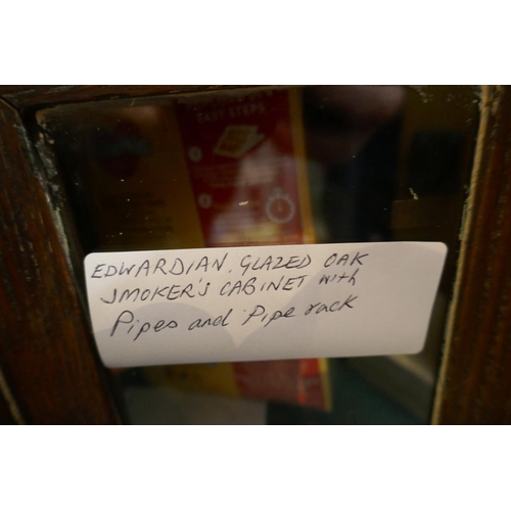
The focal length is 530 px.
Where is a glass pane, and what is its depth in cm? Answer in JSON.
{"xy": [265, 205], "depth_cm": 15.3}
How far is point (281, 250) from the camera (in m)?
0.157
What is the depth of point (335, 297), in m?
0.164
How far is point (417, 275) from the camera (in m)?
0.160
